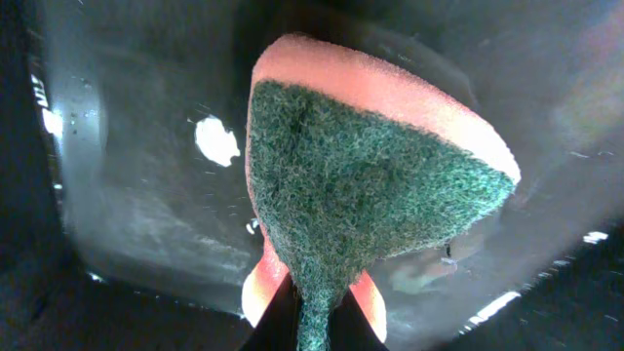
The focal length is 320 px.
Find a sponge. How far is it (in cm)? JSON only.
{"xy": [382, 167], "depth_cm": 6.3}
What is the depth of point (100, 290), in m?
0.14
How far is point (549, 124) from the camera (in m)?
0.08
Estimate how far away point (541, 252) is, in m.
0.11
